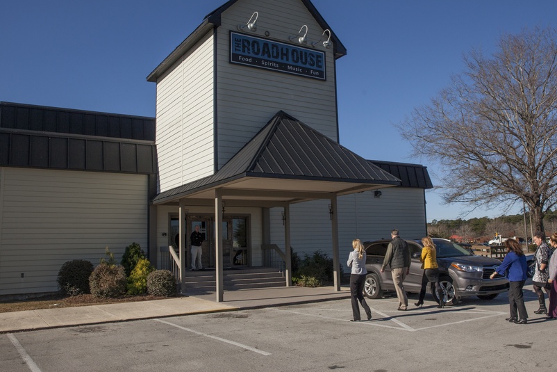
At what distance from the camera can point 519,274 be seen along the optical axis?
9825mm

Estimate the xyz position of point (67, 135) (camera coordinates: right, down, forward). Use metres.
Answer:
(-6.93, -1.65, 17.75)

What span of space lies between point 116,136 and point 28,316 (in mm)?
13336

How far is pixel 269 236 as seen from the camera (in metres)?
19.5

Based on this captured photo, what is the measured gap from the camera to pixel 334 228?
53.1ft

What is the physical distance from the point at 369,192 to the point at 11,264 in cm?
1360

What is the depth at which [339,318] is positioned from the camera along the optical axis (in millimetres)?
11252

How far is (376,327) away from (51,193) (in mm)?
11971

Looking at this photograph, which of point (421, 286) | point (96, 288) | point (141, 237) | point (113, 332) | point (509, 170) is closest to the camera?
point (113, 332)

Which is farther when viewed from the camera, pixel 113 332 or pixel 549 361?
pixel 113 332

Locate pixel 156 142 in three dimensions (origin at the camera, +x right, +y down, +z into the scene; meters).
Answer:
(-4.43, -1.58, 19.51)

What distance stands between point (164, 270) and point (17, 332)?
618 centimetres

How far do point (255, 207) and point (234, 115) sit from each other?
173 inches

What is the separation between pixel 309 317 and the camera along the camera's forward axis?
1153cm

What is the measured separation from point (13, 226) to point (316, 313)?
1018 cm

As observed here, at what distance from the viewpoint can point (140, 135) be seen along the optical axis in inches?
992

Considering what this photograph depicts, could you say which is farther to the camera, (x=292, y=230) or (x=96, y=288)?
(x=292, y=230)

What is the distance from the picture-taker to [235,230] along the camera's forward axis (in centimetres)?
1970

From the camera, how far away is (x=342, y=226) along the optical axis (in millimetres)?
21494

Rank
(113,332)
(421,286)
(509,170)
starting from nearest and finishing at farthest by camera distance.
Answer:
(113,332) → (421,286) → (509,170)

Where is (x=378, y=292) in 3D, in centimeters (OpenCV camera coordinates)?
(267, 284, 1416)

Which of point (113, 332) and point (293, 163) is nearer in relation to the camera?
point (113, 332)

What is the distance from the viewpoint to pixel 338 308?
42.2 ft
